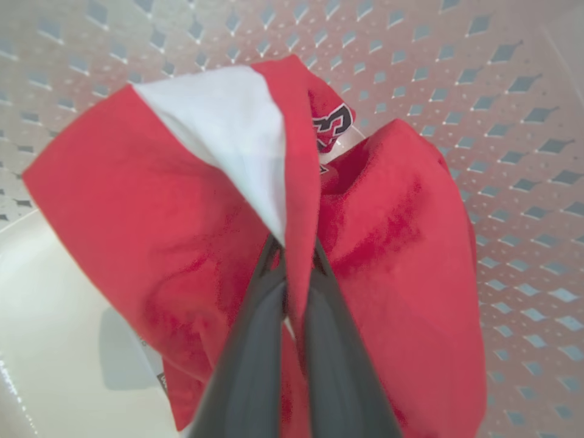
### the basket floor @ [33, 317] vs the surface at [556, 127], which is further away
The basket floor @ [33, 317]

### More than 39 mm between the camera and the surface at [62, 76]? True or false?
True

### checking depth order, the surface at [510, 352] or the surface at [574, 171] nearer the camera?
The surface at [574, 171]

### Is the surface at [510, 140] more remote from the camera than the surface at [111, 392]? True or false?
False

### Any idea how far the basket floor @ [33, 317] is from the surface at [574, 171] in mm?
260 mm

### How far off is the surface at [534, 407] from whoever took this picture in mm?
123 mm

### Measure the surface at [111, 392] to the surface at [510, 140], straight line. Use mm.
232 mm

